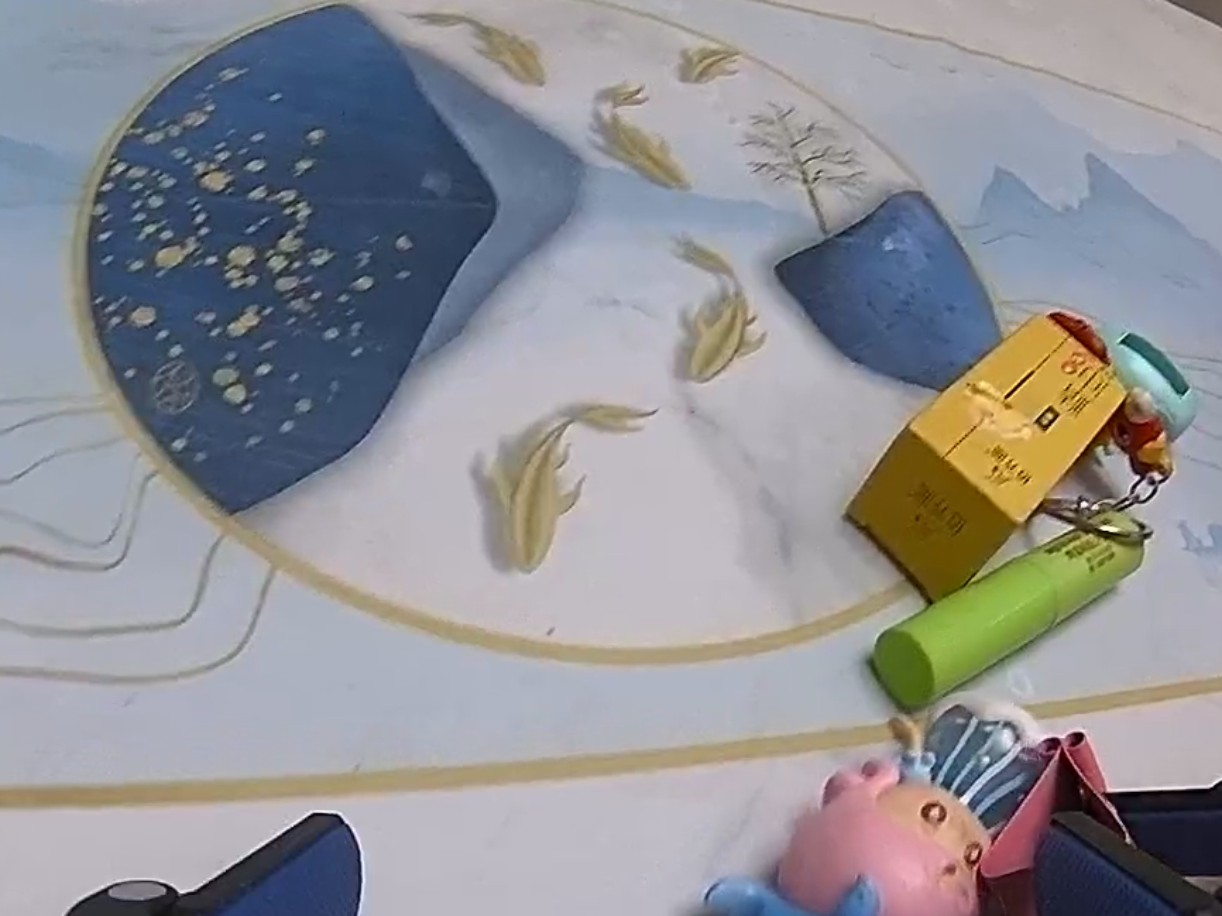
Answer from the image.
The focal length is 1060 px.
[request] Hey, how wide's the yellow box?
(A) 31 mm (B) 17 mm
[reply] A
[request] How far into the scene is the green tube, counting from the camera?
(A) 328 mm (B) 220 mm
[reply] B
